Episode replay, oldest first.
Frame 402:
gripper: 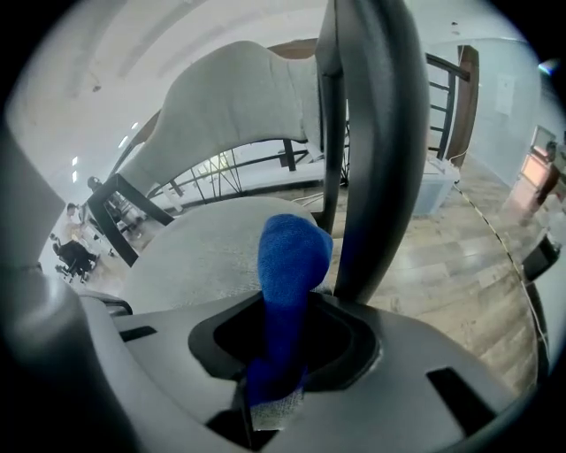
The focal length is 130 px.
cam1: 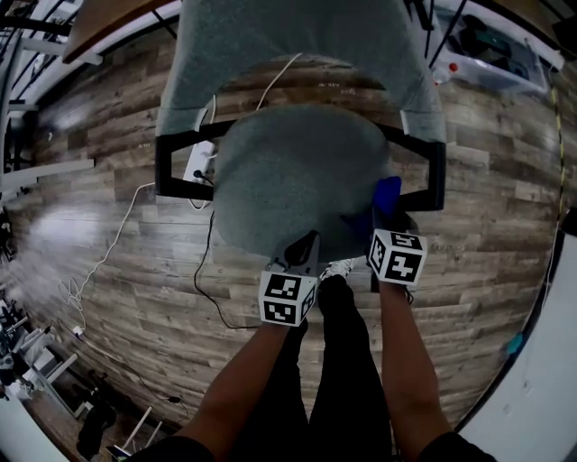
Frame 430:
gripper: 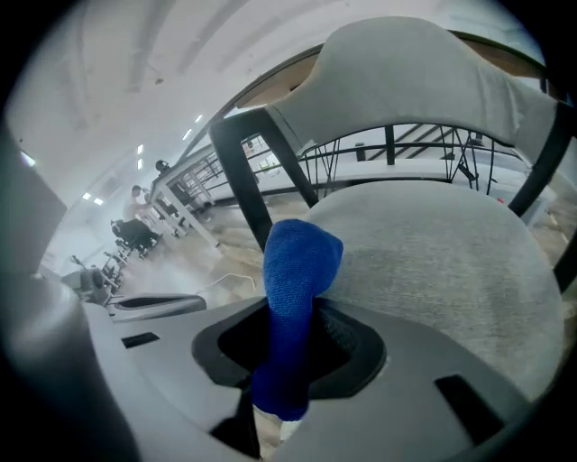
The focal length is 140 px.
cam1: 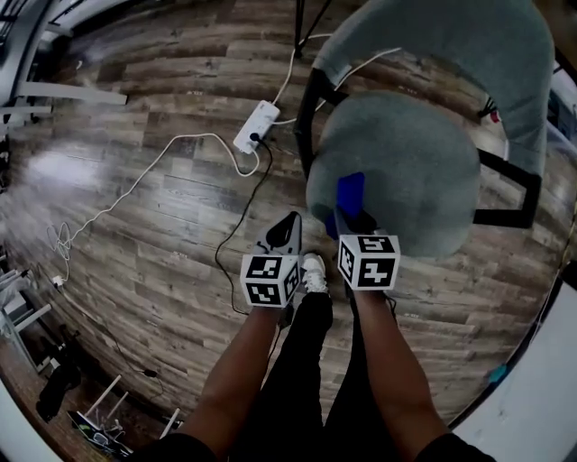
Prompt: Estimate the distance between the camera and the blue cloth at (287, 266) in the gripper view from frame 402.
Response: 0.091 m

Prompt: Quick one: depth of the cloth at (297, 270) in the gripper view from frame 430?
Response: 0.091 m

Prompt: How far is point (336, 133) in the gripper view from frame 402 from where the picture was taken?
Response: 0.104 m

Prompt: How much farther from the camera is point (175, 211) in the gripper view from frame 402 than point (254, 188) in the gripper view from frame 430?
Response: 1.209 m

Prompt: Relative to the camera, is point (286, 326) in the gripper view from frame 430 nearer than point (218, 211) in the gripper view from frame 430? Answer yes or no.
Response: yes

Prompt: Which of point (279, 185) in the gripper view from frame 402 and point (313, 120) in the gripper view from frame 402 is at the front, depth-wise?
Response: point (313, 120) in the gripper view from frame 402

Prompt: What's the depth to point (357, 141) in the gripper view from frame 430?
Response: 1.883 m

